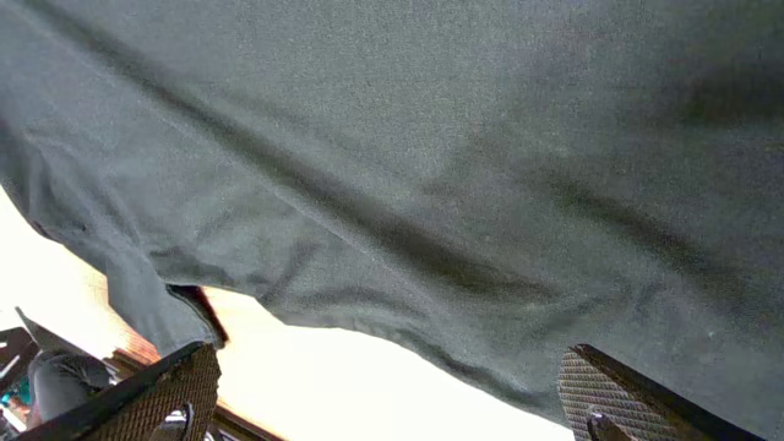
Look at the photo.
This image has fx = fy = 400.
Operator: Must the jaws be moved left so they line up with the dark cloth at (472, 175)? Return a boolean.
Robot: false
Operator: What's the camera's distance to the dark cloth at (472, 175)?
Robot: about 163 mm
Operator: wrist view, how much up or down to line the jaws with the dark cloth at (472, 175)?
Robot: up: 20 mm
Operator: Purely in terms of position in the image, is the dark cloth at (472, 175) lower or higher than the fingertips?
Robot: higher
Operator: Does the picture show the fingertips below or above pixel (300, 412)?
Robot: above
